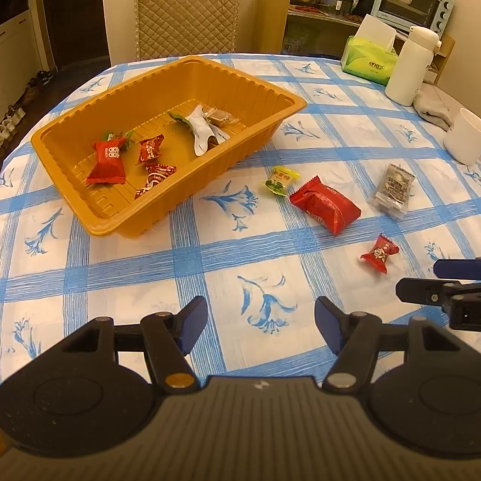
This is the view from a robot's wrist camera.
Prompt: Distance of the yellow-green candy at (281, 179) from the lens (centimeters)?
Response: Approx. 29.5 centimeters.

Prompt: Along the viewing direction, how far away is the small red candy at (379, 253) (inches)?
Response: Approx. 9.9 inches.

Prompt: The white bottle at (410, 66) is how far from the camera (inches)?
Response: Approx. 16.6 inches.

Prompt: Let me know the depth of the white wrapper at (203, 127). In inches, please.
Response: Approx. 12.2 inches.

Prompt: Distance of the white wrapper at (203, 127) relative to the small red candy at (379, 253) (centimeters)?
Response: Approx. 24.2 centimeters.

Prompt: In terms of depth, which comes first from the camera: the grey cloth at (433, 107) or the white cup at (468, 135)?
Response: The white cup.

